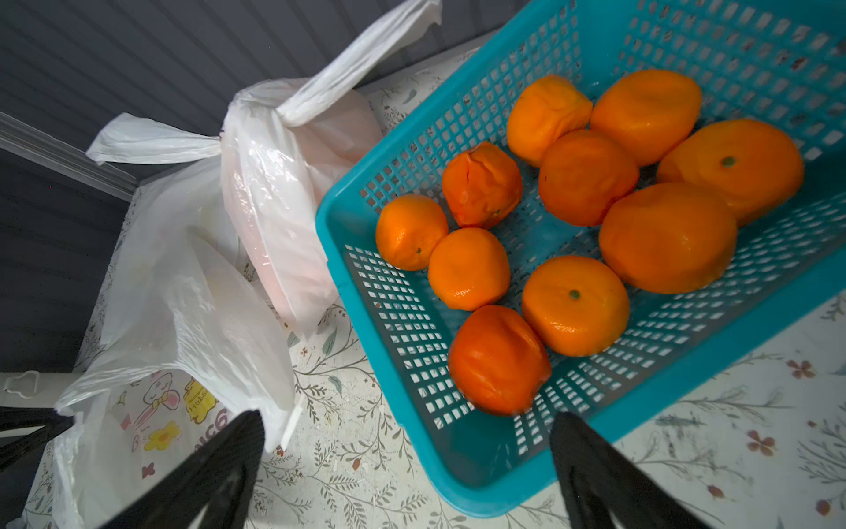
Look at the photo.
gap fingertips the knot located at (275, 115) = 0.262 meters
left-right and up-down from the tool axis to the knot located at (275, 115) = 0.119 meters left, 0.078 meters up
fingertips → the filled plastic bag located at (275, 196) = 0.233 meters
